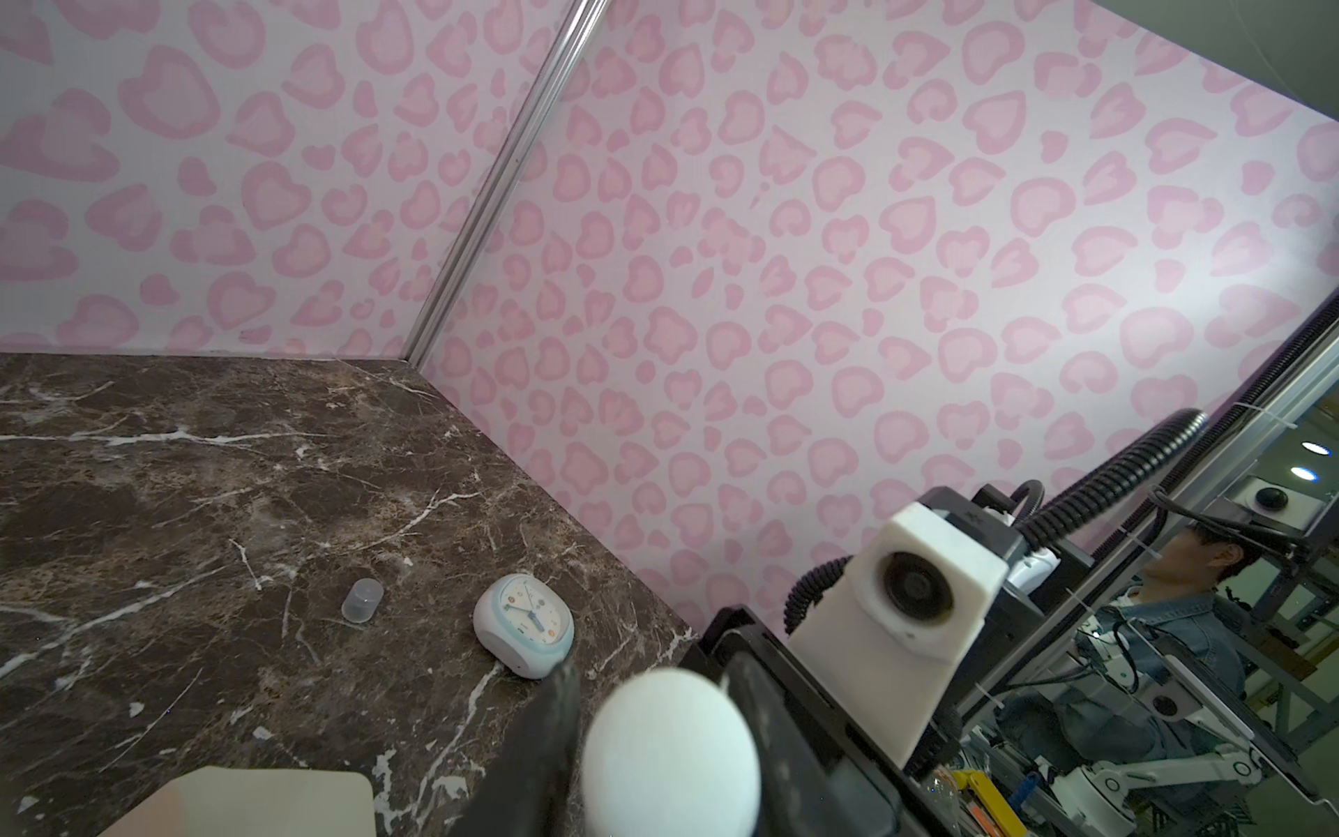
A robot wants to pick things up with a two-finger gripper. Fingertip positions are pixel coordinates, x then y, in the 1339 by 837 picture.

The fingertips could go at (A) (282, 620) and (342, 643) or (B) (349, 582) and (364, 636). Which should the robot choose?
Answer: B

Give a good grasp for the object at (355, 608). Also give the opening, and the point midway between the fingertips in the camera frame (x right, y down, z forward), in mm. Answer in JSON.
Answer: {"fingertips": [[332, 597], [386, 618]], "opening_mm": 47, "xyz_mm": [-257, 157, 413]}

